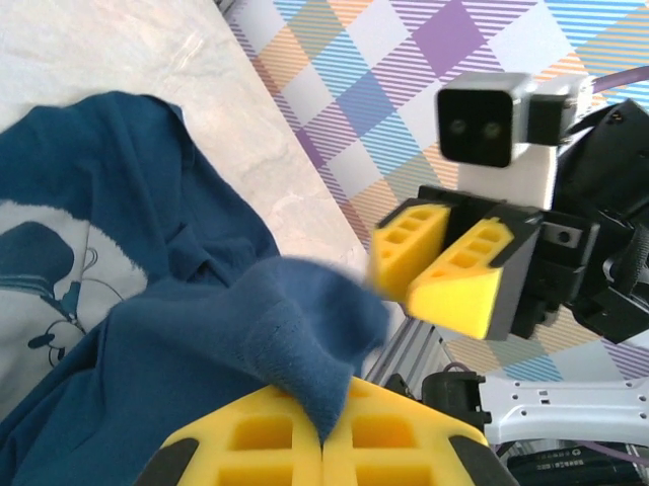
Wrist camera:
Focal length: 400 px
Of pixel (263, 416) and pixel (87, 141), the one with the larger depth is pixel (87, 141).
Of pixel (106, 247) and pixel (536, 347), the one with the larger depth is pixel (536, 347).
Of pixel (485, 200) and pixel (415, 136), the one with the larger depth is pixel (415, 136).
The scene depth at pixel (19, 84) is 15.0 inches.
